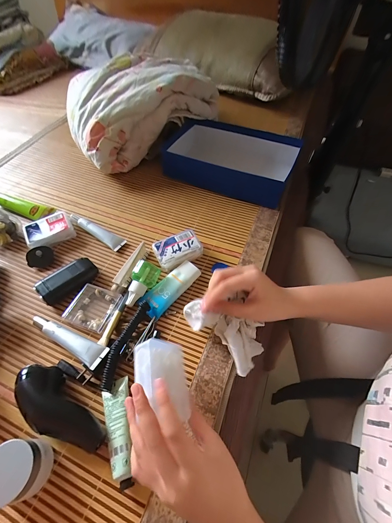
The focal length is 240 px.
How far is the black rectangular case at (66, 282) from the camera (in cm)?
42.1
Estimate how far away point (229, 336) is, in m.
0.318
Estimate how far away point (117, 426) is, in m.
0.273
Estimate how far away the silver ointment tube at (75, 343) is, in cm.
35.0
